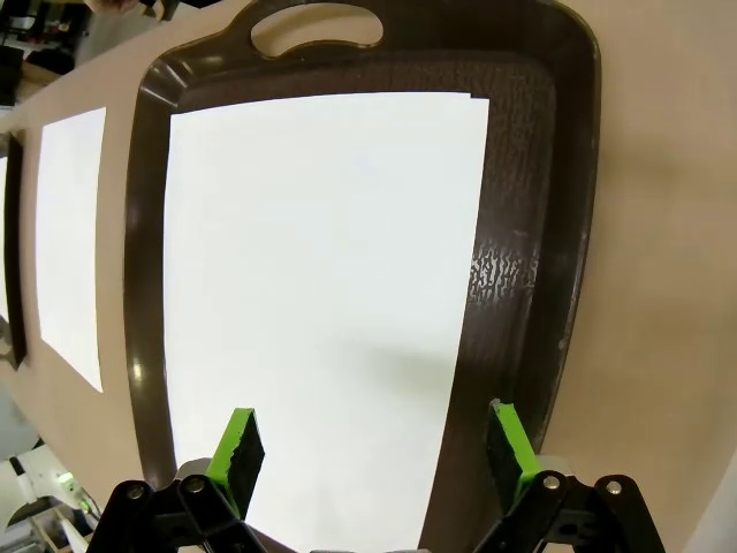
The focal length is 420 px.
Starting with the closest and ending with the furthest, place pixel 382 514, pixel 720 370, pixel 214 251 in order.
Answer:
pixel 720 370 < pixel 382 514 < pixel 214 251

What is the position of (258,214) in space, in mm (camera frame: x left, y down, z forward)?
(65, -43, 233)

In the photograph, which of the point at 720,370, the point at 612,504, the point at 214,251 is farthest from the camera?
the point at 214,251

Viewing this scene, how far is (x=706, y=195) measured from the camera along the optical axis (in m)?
0.127

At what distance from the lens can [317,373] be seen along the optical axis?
9.00 inches

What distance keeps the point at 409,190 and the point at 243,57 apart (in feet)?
0.442

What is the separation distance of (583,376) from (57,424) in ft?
2.291

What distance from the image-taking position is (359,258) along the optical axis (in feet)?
0.678

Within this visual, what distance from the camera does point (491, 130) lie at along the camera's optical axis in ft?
0.549

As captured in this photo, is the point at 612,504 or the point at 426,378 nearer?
the point at 612,504

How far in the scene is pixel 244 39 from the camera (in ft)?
0.667

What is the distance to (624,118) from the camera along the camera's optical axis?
0.141 metres

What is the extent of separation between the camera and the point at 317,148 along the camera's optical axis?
20.9cm

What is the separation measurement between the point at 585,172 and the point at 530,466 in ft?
0.340

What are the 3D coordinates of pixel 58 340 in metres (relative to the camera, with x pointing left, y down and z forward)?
(0.405, 0.067, 0.430)

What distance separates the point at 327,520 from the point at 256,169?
225 mm

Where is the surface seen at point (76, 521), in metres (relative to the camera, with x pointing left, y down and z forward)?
(2.474, 1.956, 2.466)

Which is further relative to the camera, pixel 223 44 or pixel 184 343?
pixel 184 343

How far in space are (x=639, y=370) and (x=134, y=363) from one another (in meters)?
0.328

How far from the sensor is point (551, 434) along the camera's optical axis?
17.5cm

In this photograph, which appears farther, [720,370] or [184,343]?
[184,343]

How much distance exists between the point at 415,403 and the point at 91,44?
2.886m

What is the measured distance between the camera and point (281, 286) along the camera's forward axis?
23.2cm
